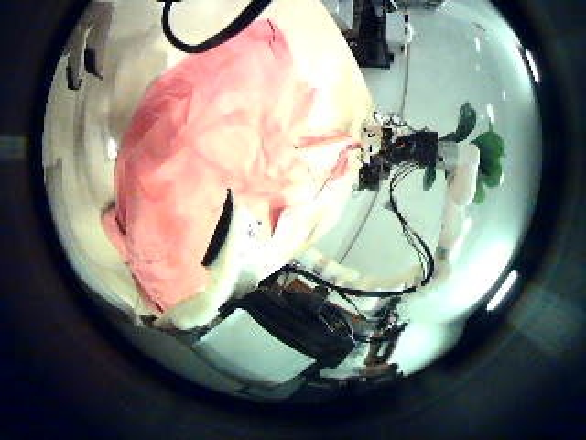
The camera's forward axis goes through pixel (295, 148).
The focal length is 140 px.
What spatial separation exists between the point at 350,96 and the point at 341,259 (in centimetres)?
158.6

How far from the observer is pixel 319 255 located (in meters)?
0.520

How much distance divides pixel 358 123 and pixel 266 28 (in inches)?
19.25

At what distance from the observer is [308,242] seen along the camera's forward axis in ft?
1.727

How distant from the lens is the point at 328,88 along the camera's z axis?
298 millimetres

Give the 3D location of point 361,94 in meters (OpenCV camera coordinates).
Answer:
(0.254, -0.207, 0.479)

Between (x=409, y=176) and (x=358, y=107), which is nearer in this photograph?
(x=358, y=107)

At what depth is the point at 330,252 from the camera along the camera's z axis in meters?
1.266

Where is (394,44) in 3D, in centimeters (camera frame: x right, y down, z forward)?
(77.3, -80.5, 75.3)

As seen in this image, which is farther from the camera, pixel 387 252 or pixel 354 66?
pixel 387 252

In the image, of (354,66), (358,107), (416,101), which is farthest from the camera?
(416,101)

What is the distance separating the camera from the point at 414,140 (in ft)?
0.811

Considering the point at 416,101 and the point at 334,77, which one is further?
the point at 416,101

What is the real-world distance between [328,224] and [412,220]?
2.822 feet

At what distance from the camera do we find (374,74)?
1.147 m

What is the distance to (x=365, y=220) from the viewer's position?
1.105 metres

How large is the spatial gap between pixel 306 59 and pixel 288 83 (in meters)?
0.065

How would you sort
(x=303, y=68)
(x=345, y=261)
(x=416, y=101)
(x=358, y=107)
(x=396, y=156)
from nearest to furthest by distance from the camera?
(x=303, y=68) → (x=396, y=156) → (x=358, y=107) → (x=416, y=101) → (x=345, y=261)

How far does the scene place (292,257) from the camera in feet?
1.480

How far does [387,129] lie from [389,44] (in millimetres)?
1041

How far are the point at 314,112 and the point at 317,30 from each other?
0.169m

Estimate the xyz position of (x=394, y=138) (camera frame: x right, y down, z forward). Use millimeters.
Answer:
(240, -24, 289)

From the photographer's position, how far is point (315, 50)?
22.9 centimetres
